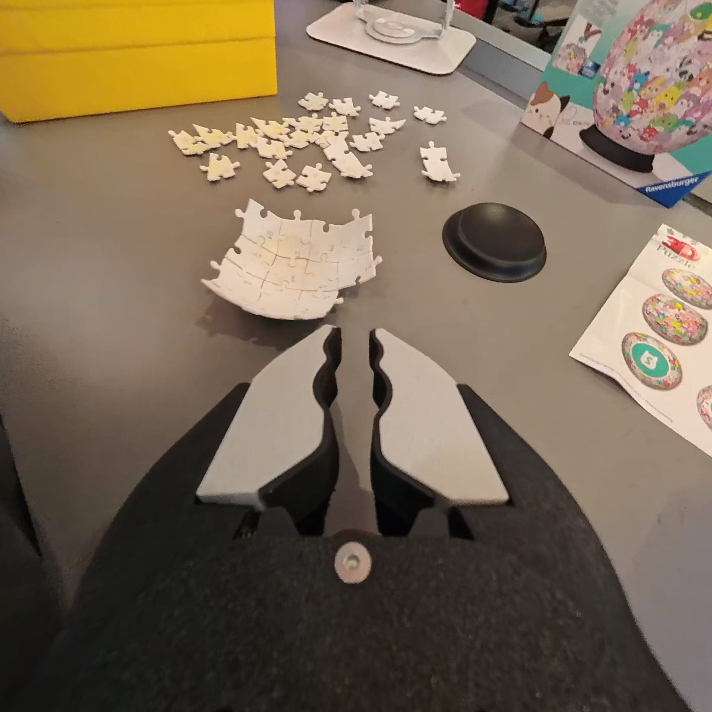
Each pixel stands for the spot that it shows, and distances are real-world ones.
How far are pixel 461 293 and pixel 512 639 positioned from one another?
0.223m

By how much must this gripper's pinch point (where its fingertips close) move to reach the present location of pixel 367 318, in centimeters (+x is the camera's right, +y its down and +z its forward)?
(0.9, -1.7, 7.7)

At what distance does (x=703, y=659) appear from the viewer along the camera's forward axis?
14.3 cm

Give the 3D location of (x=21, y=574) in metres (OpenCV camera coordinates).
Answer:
(-0.154, 0.101, 0.137)

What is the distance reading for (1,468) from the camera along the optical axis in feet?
0.508

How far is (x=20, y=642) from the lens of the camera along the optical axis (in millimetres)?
125

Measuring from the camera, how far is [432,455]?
0.235 feet

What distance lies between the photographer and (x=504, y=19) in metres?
2.470

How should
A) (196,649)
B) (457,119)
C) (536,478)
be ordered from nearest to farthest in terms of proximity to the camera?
(196,649) < (536,478) < (457,119)

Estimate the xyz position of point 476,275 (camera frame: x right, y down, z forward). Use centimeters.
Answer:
(10.0, -6.7, 24.6)

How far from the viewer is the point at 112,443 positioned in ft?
0.556

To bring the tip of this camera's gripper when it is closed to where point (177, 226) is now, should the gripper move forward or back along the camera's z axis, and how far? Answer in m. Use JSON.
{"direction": "forward", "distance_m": 0.105}

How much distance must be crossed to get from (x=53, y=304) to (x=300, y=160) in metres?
0.242

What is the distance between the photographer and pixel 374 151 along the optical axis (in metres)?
0.316

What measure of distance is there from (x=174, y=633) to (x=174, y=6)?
0.433 metres

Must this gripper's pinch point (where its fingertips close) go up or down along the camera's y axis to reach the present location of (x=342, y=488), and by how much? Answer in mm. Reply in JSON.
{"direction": "down", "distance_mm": 85}

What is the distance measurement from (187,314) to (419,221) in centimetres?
20.9

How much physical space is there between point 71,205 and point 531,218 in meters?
0.406

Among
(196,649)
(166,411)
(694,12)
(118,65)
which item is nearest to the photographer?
(196,649)

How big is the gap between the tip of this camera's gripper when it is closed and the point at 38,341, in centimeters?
21.1

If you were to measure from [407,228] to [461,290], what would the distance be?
0.253ft

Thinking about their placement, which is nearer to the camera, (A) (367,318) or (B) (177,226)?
(A) (367,318)

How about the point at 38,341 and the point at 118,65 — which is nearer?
the point at 38,341

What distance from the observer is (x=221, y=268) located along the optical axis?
0.201 meters

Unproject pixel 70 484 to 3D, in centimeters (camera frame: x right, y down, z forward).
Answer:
(-15.2, 6.8, 15.9)

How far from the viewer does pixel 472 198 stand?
0.291 meters
